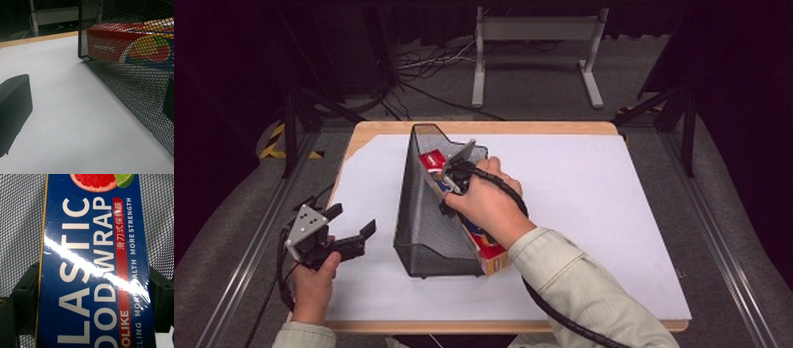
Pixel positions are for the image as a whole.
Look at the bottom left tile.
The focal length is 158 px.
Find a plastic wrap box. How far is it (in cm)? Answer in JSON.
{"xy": [96, 268], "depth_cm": 7.6}
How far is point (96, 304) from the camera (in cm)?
7.1
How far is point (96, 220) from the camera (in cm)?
8.2
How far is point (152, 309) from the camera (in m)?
0.071
